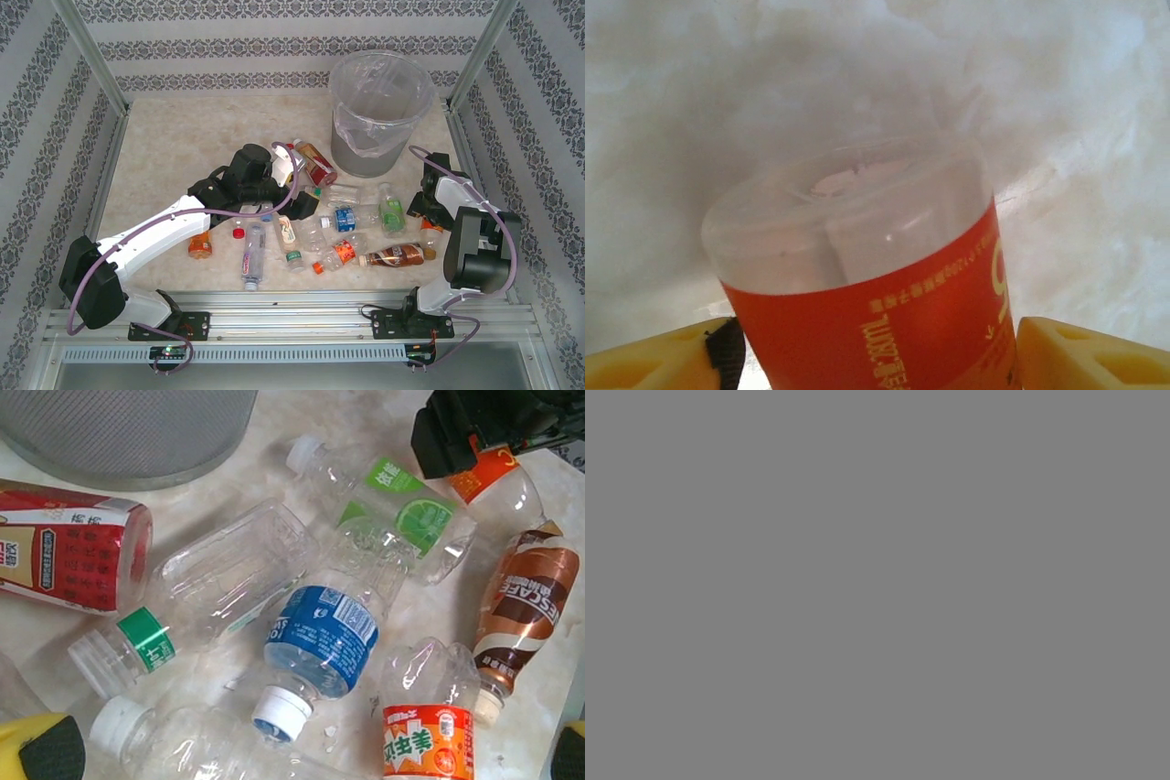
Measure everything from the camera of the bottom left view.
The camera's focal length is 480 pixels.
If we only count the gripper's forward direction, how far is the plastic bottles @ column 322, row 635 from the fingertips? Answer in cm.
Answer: around 17 cm
